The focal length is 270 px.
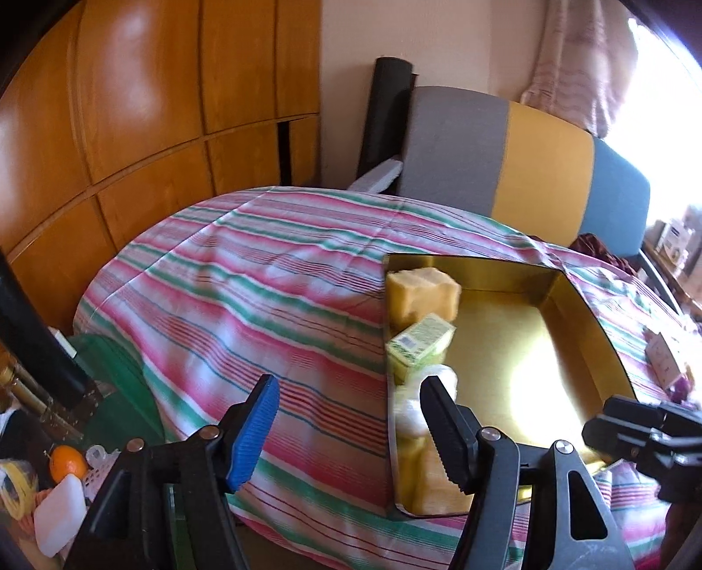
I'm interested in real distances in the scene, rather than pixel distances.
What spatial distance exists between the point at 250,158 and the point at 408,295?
87.8cm

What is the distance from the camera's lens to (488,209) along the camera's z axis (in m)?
0.899

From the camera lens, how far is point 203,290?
329mm

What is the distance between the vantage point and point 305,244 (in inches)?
17.00

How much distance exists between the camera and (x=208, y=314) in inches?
11.50

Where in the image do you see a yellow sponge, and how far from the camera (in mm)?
(421, 292), 271 mm

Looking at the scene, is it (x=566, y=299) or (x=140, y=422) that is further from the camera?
(x=566, y=299)

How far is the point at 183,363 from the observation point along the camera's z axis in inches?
9.19

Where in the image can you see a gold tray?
[575, 307]

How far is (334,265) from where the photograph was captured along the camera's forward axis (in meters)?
0.383

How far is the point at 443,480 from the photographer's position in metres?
0.119

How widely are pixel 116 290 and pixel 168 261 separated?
0.360ft

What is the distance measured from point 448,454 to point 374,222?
1.489 ft

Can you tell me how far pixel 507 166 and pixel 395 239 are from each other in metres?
0.713

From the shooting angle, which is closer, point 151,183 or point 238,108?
point 151,183

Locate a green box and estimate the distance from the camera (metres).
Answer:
(419, 343), 0.235 metres

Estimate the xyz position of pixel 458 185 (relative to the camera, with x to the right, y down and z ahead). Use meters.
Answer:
(0.400, -0.379, 0.914)

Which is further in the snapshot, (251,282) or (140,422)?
(251,282)

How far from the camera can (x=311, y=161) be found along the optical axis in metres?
1.233

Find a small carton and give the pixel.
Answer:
(663,356)

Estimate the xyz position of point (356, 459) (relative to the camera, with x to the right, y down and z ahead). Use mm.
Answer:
(4, 136, 180)
